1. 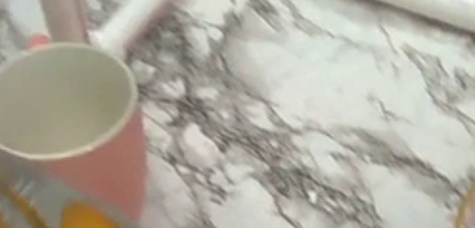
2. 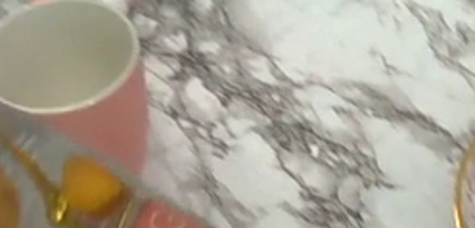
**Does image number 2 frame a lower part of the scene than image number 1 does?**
yes

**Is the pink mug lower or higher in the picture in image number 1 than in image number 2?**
lower

